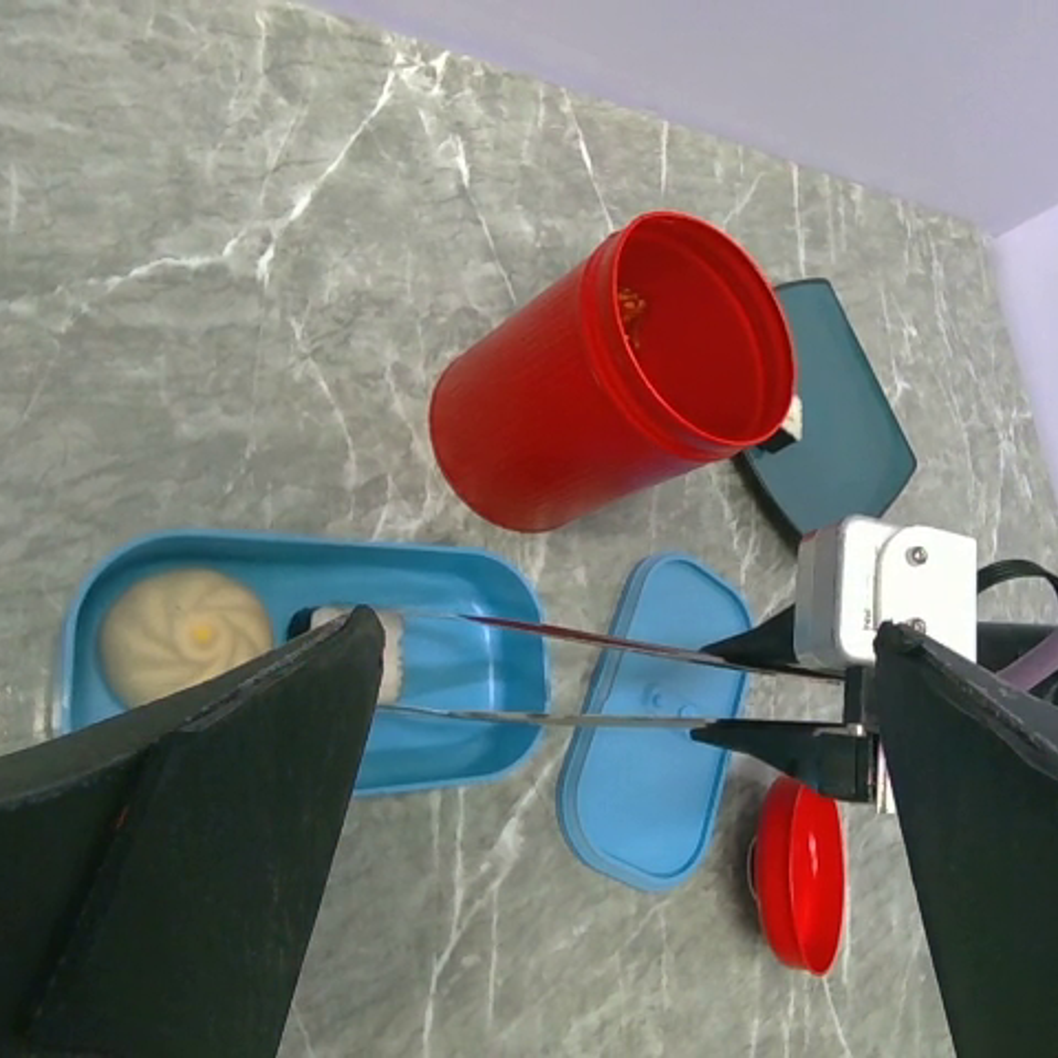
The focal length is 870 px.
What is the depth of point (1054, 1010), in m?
0.08
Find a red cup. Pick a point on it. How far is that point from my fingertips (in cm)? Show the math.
Where the fingertips would meet: pixel (623, 637), depth: about 14.9 cm
Red cup: pixel (580, 406), depth: about 35.7 cm
Ahead = object depth - fingertip depth = 35.7 - 14.9 = 20.8 cm
Right of the fingertips: about -2.6 cm
Down from the fingertips: about -7.0 cm
Straight-line distance = sqrt(ahead^2 + right^2 + down^2) = sqrt(20.8^2 + (-2.6)^2 + (-7.0)^2) = 22.1 cm
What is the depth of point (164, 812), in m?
0.09
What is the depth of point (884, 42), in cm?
61.2
